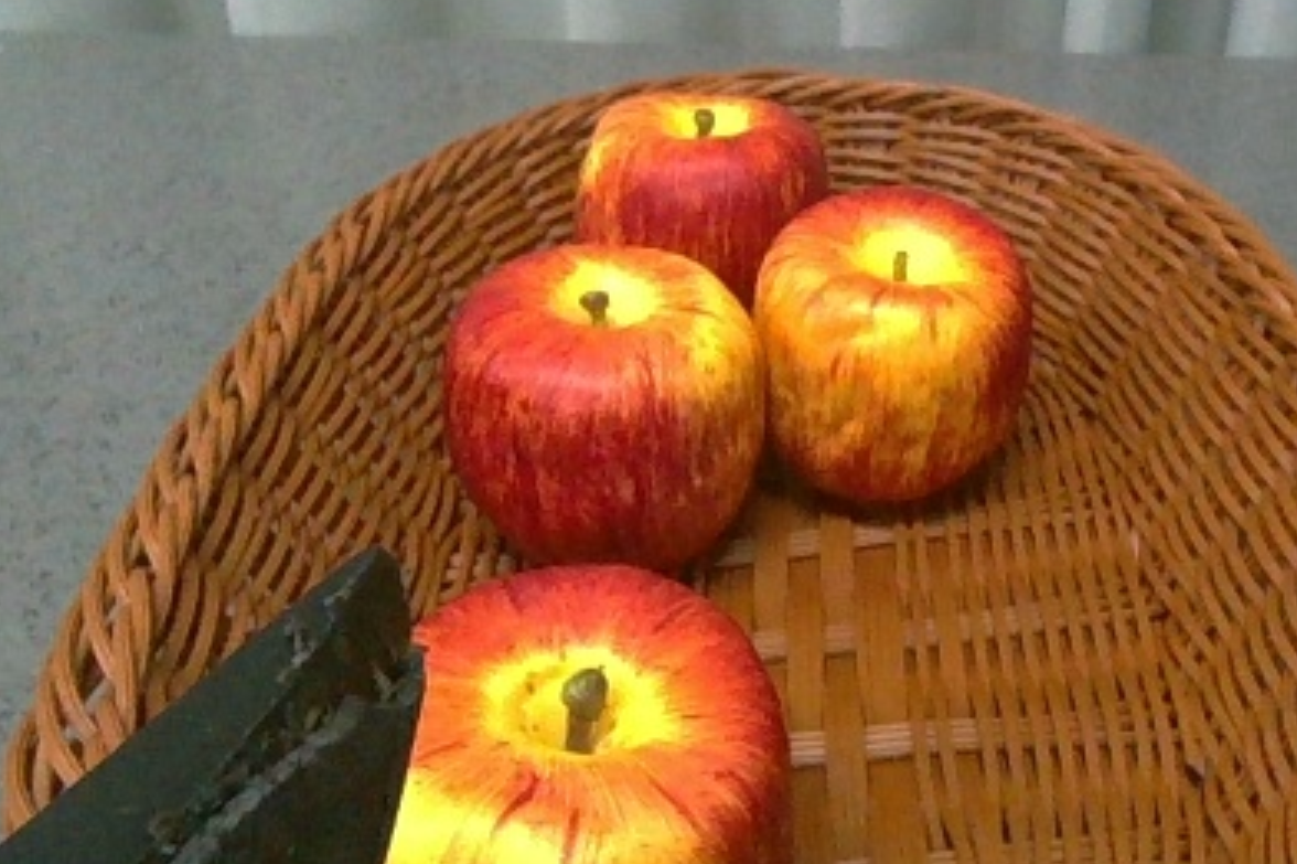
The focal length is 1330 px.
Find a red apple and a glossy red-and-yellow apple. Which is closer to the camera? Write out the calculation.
Red apple: pixel (891, 296), depth ≈ 29.2 cm
Glossy red-and-yellow apple: pixel (603, 362), depth ≈ 26.5 cm
Compare the depths: 26.5 < 29.2
Answer: glossy red-and-yellow apple
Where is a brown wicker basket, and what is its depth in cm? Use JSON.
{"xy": [1156, 779], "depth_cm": 25.2}
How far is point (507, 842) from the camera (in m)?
0.167
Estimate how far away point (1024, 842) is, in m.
0.241
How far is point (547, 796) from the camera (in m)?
0.172
